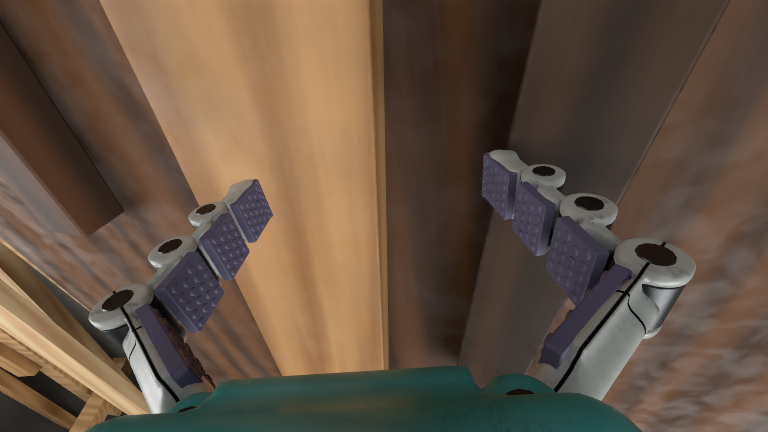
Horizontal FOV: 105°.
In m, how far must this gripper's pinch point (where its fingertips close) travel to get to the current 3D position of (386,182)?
0.051

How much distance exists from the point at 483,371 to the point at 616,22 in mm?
242

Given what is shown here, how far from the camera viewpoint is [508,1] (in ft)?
0.426

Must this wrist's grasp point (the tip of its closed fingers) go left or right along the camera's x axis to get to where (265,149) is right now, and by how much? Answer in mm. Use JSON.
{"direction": "left", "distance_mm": 64}

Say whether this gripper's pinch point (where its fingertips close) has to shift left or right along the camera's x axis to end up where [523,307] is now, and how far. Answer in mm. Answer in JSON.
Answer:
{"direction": "right", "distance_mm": 90}

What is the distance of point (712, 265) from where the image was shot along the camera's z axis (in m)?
0.187

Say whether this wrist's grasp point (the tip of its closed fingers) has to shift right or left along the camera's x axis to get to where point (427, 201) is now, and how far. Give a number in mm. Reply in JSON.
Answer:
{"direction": "right", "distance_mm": 33}

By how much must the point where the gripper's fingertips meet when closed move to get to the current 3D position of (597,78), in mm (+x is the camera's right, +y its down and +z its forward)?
(79, -33, -43)

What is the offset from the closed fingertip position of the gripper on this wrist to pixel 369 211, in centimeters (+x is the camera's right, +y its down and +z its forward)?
(-0.6, 1.3, 3.2)

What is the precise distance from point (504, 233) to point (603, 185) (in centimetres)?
5.0

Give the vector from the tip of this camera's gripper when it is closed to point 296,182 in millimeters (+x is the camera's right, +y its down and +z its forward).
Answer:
(-49, -4, 30)

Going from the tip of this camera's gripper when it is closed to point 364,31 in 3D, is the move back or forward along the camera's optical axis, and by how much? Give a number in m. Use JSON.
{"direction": "back", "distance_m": 0.025}

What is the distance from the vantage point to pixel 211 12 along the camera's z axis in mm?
131

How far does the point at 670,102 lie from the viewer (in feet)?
0.331

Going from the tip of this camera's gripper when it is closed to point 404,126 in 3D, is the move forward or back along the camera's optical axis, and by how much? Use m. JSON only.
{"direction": "forward", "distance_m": 0.024}

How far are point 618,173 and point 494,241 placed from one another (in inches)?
2.55

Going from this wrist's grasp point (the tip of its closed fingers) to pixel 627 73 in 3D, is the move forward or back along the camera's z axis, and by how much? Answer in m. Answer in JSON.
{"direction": "back", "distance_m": 0.047}

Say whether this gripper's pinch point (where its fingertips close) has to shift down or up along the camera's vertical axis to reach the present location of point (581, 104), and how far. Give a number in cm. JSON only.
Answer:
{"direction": "up", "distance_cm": 2.6}

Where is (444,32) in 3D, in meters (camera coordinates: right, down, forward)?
(0.029, -0.087, 0.142)

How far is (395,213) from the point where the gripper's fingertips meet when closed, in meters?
0.067
